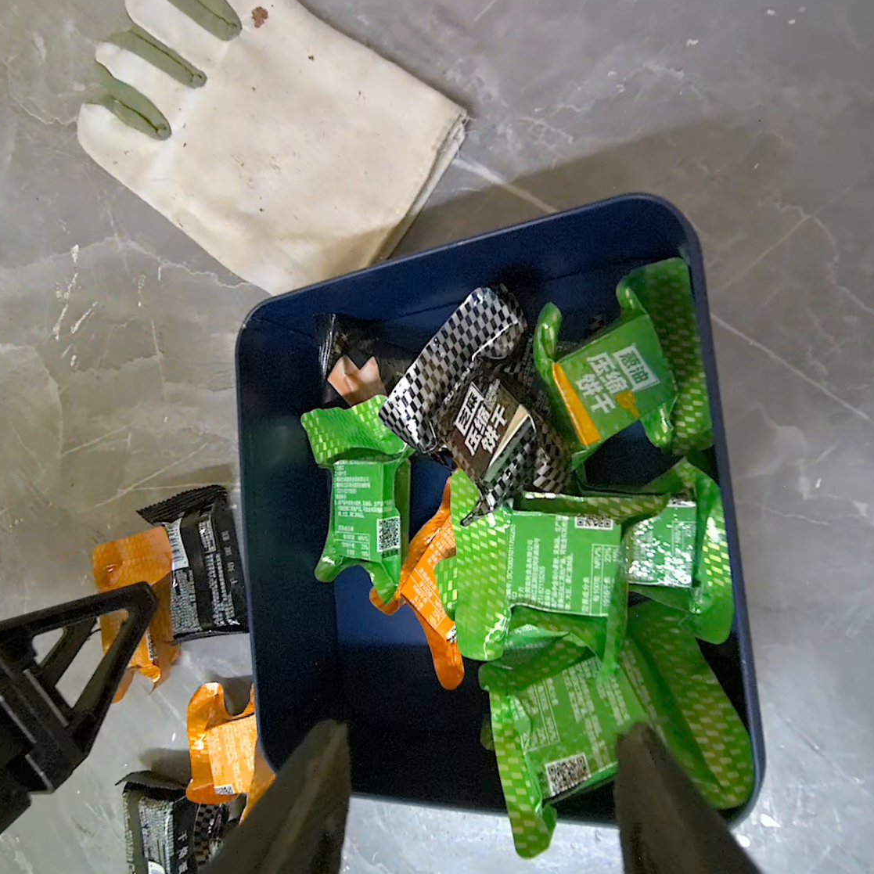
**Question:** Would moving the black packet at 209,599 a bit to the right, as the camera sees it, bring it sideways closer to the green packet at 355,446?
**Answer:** Yes.

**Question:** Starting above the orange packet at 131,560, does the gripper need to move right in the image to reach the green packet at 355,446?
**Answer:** Yes.

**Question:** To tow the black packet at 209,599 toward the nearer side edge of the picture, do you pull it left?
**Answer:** Yes.

